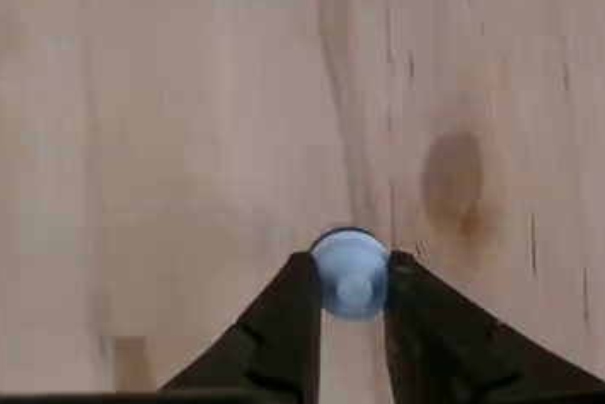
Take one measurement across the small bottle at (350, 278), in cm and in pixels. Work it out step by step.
Physical size ≈ 1.8 cm
Opposite edges: (350, 227), (350, 319)
Apparent size = 319 - 227 = 92 px
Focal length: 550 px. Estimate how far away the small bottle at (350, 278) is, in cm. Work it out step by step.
Depth = focal length × physical size / apparent size = 550 × 1.8 / 92 = 10.8 cm
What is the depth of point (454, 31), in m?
0.161
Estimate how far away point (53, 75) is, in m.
0.184
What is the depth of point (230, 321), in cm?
16.8
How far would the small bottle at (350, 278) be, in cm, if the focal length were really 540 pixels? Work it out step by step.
Depth = focal length × physical size / apparent size = 540 × 1.8 / 92 = 10.6 cm
